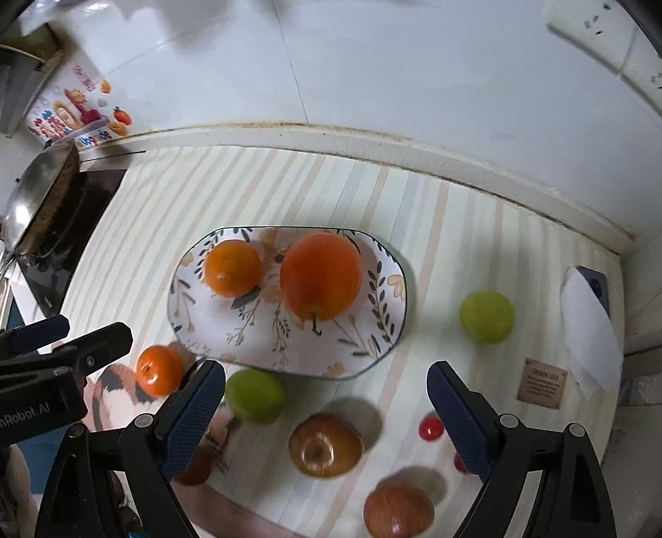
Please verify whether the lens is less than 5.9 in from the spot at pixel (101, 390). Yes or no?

no

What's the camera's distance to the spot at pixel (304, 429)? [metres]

0.201 m

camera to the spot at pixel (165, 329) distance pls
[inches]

12.1 in

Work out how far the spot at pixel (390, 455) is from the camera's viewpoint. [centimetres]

22.1 cm

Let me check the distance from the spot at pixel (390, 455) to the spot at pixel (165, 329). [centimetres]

31.1 cm

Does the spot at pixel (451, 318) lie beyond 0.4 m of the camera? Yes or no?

no

